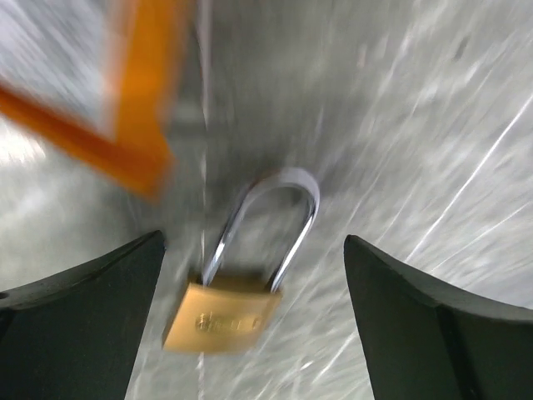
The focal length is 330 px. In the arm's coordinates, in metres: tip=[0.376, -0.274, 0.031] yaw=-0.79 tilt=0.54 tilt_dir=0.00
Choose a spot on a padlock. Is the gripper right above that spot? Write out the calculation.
Padlock: pixel (223, 312)
Where the gripper would land: (239, 220)
Error right in the image ~ -0.015 m
Error up in the image ~ -0.045 m
Image right, in the arm's axes = (cos(yaw), sin(yaw)) = (cos(-0.79), sin(-0.79)) = (0.704, -0.710)
Image up, in the arm's axes = (-sin(yaw), cos(yaw)) = (0.710, 0.704)
Move = error right * image right + error up * image up = -0.015 * (0.704, -0.710) + (-0.045) * (0.710, 0.704) = (-0.043, -0.021) m
New position = tip + move = (0.376, -0.274) + (-0.043, -0.021) = (0.333, -0.295) m
Distance to move = sqrt((-0.043)**2 + (-0.021)**2) = 0.048 m
Lined up (within 0.02 m)? 0.048 >= 0.02, so no
